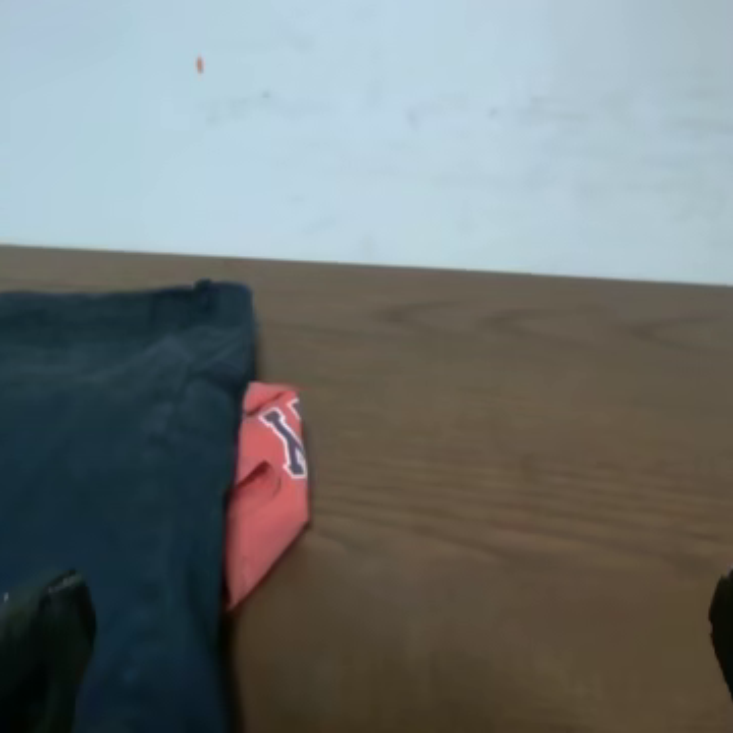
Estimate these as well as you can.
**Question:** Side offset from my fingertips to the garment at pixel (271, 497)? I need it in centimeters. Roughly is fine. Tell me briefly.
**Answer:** Should be 6 cm left.

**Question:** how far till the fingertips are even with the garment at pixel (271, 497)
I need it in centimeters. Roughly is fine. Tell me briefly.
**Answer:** Roughly 18 cm ahead of the tips.

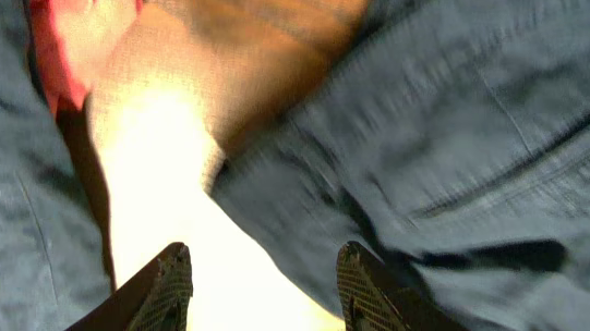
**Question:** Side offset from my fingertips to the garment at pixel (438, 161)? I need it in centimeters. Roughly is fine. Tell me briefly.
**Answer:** Should be 9 cm right.

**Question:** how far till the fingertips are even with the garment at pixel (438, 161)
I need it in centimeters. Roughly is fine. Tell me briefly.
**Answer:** Roughly 10 cm ahead of the tips.

